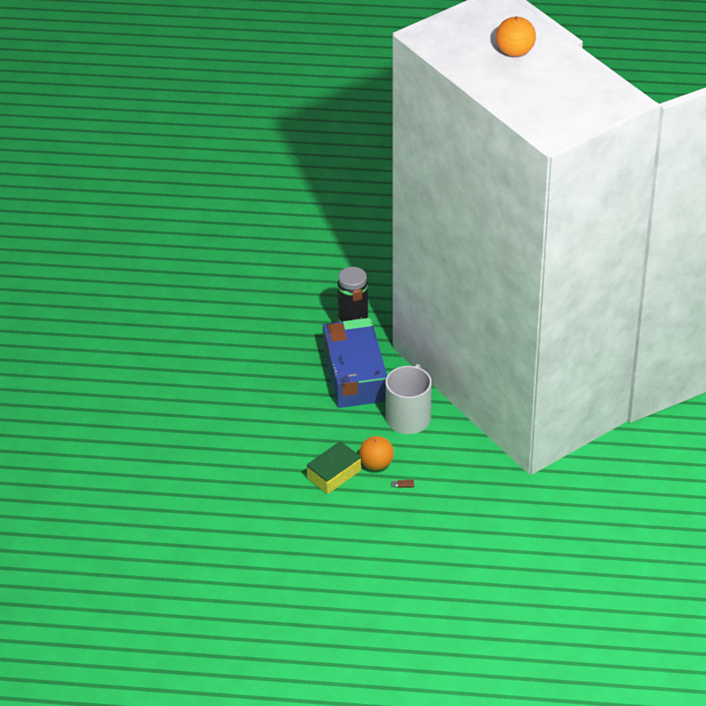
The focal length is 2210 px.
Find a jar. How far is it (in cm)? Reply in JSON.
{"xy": [352, 294], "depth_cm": 434.3}
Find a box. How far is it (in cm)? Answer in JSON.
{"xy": [354, 362], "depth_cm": 428.9}
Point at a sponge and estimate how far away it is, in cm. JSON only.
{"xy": [334, 467], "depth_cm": 412.4}
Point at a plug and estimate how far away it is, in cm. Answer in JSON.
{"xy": [403, 483], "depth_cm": 413.7}
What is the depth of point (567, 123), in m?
3.700
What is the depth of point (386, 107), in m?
4.985
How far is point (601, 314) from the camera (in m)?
3.990
